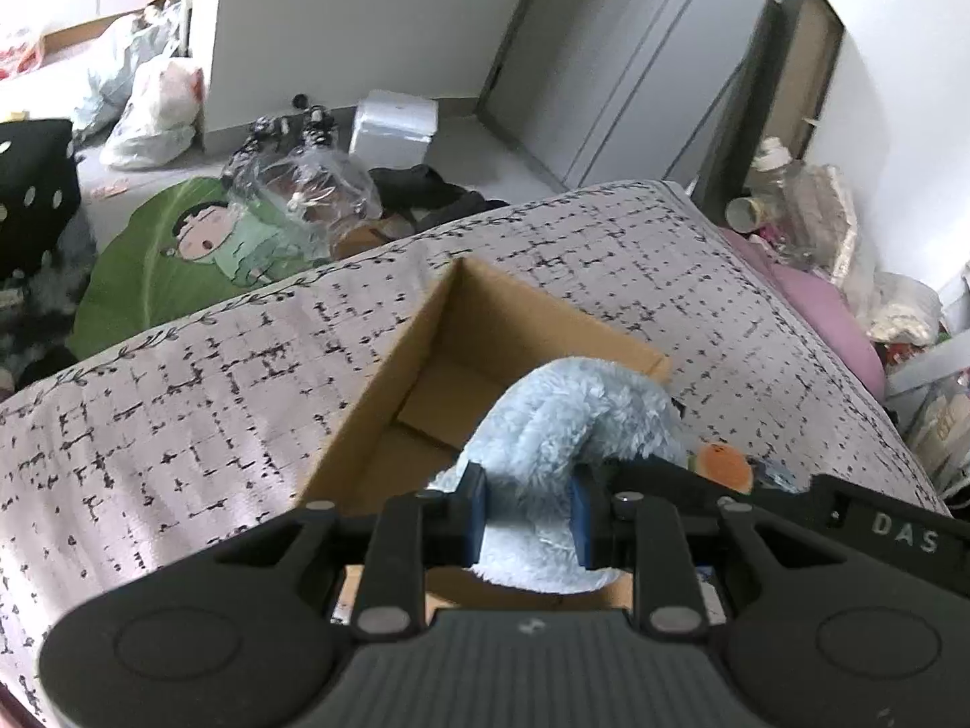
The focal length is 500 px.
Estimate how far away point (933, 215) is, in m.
0.753
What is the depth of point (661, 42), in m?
1.051
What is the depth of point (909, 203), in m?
0.787
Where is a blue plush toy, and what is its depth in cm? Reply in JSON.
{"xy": [570, 417], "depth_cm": 13.8}
